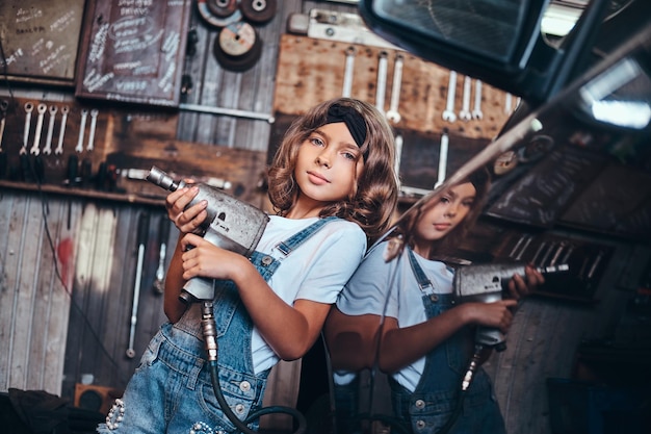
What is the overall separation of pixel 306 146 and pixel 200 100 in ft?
8.13

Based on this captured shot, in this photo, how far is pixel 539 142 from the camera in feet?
2.18

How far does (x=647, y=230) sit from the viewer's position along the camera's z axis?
559 millimetres

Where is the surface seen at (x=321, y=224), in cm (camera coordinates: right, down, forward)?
(-1, 2, 137)

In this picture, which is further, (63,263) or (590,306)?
(63,263)

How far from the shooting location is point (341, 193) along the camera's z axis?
1.49m

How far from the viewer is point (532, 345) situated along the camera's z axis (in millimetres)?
622

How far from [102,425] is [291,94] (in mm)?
2725

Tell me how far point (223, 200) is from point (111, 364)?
271 cm

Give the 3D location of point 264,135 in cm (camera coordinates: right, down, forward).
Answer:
(-37, -49, 379)

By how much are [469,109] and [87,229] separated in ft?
7.86

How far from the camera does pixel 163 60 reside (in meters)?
3.68

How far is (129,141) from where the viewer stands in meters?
3.75

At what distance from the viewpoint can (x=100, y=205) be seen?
379cm

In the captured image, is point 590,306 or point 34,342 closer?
point 590,306

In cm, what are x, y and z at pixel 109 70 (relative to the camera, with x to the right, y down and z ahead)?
(-126, -86, 369)

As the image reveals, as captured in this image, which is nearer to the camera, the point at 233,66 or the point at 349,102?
the point at 349,102

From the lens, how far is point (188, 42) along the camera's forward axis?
3760mm

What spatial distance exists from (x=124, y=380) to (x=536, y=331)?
3.52 m

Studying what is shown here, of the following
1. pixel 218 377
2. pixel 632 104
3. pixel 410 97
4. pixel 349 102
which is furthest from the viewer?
pixel 410 97

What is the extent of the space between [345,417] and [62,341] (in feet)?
11.0

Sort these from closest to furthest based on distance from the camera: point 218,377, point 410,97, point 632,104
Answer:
point 632,104 → point 218,377 → point 410,97

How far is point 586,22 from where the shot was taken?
0.72m
